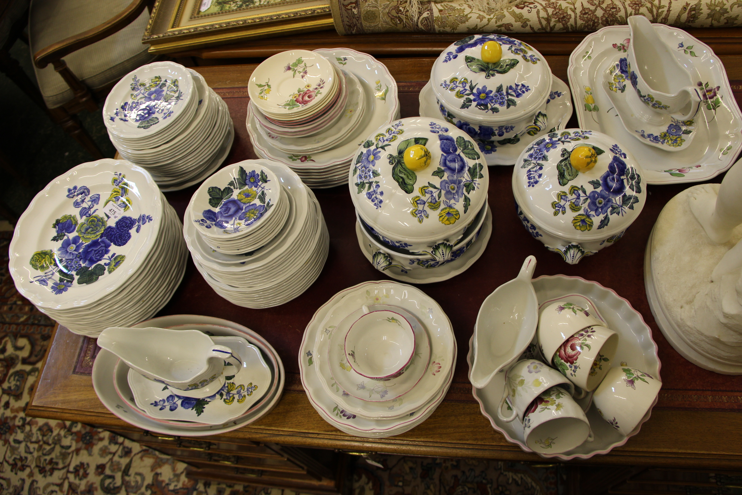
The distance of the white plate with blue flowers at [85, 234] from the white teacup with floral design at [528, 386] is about 29.4 inches.
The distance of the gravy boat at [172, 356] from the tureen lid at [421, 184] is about 18.7 inches.
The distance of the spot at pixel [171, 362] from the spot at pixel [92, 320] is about 5.7 inches.
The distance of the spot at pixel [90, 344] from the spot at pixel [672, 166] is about 41.4 inches.
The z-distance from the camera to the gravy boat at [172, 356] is 32.9 inches.
